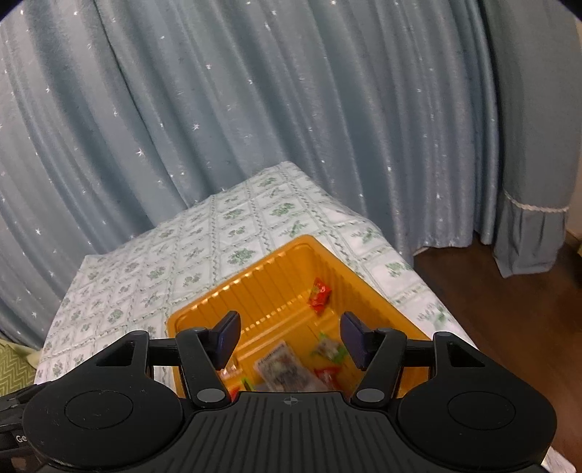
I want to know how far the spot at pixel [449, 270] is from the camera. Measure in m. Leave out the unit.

1.177

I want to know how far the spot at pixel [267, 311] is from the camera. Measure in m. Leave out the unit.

0.351

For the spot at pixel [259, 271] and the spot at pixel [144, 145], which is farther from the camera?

spot at pixel [144, 145]

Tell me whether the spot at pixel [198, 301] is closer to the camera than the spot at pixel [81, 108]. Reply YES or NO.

YES

